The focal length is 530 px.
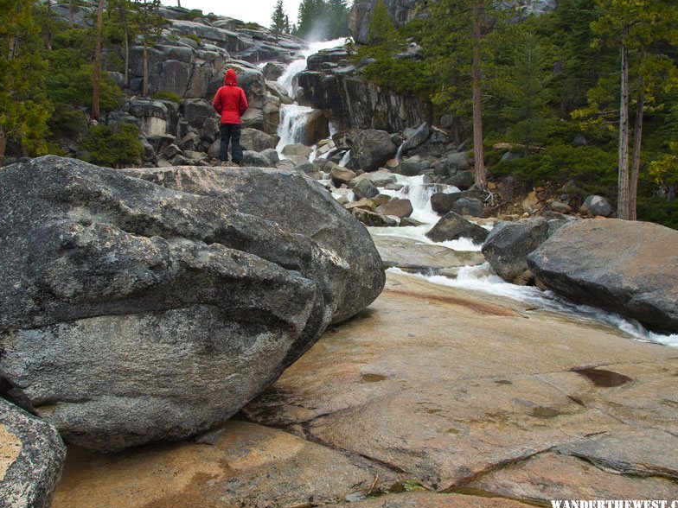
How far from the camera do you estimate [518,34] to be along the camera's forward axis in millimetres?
23753

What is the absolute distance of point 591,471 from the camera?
282 centimetres

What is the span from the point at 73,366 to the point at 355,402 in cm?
181

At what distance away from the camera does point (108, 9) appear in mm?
36822

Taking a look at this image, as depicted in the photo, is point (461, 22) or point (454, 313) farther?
point (461, 22)

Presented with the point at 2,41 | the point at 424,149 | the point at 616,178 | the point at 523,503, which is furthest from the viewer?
the point at 424,149

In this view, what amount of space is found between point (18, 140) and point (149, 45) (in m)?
31.2

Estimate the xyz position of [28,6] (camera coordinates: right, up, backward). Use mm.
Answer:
(-5219, 4170, -8781)

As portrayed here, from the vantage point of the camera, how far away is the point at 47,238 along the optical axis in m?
2.48

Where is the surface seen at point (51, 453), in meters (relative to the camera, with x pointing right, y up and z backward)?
(-1.18, -0.82, -2.15)

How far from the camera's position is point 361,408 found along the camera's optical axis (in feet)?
11.6

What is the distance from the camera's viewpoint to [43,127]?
373 inches

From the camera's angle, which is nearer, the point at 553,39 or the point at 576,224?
the point at 576,224

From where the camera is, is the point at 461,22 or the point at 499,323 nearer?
the point at 499,323

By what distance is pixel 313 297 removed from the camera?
332 cm

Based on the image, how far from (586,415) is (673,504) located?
977 mm

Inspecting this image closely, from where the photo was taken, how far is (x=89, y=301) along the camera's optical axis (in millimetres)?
2531

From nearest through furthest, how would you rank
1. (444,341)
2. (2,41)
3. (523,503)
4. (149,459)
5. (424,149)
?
(523,503)
(149,459)
(444,341)
(2,41)
(424,149)

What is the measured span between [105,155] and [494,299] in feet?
66.6

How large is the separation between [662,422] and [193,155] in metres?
31.2

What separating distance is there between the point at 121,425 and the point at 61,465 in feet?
2.00

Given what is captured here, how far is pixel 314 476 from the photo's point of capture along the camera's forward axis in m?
2.77

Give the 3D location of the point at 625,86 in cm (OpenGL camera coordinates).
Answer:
(919, 537, -1743)
